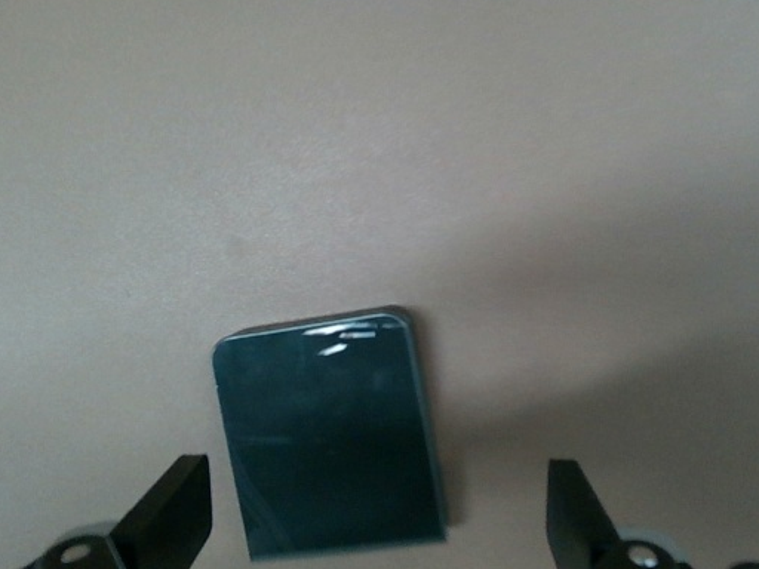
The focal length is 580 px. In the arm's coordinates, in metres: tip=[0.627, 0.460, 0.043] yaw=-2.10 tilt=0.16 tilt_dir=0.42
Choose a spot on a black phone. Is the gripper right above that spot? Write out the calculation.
Black phone: at (332, 433)
Going straight down, the gripper lands at: (402, 435)
Error right in the image ≈ -0.025 m
Error up in the image ≈ 0.001 m
Image right, in the arm's axes = (cos(yaw), sin(yaw)) = (cos(-2.10), sin(-2.10)) = (-0.505, -0.863)
Image up, in the arm's axes = (-sin(yaw), cos(yaw)) = (0.863, -0.505)
Move = error right × image right + error up × image up = -0.025 × (-0.505, -0.863) + 0.001 × (0.863, -0.505) = (0.013, 0.021) m
Goal = tip + move = (0.627, 0.460) + (0.013, 0.021) = (0.640, 0.481) m
Distance to move = √(0.013² + 0.021²) = 0.025 m
Lined up (within 0.02 m)? 0.025 ≥ 0.02, so no
